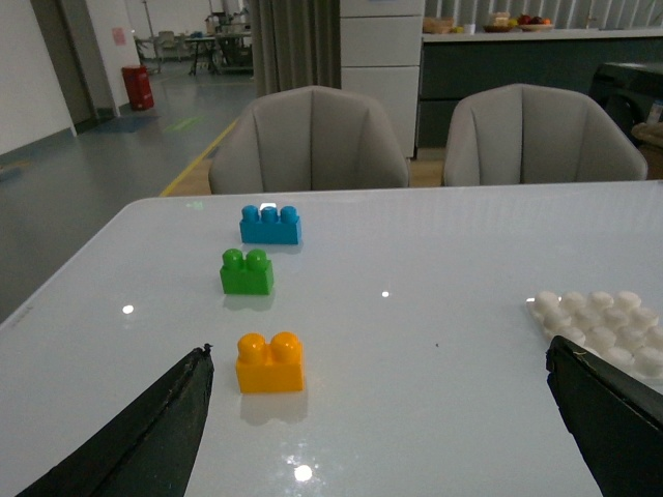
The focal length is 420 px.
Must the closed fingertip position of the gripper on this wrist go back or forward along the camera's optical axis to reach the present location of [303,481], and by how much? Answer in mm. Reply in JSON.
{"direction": "forward", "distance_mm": 235}

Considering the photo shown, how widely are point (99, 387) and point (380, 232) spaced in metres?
0.475

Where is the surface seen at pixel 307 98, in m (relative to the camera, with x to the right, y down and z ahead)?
(-0.057, -0.367, 0.973)

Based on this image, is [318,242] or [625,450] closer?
[625,450]

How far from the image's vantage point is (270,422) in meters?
0.386

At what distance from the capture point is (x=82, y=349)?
487mm

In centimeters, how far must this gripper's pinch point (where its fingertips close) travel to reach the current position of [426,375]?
35.8

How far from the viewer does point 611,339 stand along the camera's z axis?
1.410 feet

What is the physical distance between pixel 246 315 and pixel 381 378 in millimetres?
196

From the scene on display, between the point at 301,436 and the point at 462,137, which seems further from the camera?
the point at 462,137

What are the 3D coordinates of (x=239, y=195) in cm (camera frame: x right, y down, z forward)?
(-20.1, -13.0, 90.9)

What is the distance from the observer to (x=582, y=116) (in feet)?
3.122

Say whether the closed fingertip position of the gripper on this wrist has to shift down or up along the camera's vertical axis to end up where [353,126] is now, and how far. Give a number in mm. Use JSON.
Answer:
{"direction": "up", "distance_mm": 319}

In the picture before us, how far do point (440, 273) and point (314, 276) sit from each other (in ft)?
0.601

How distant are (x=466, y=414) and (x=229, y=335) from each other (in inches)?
10.86

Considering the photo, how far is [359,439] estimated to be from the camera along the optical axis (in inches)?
14.53

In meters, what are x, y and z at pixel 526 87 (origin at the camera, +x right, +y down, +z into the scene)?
(0.455, -0.389, 0.954)

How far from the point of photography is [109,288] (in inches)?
23.52

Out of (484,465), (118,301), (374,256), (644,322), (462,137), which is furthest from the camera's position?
(462,137)

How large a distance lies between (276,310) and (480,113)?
70.5cm

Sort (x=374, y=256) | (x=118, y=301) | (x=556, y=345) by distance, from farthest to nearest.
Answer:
(x=374, y=256) → (x=118, y=301) → (x=556, y=345)

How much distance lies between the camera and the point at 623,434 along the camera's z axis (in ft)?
0.252

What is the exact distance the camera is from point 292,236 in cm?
67.5

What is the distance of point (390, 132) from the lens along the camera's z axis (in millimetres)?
963

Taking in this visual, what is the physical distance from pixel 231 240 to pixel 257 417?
0.378 metres

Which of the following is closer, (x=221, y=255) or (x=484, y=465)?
(x=484, y=465)

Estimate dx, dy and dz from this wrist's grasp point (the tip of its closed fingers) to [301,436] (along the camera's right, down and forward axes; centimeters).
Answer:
(-3.6, 14.4, 27.2)
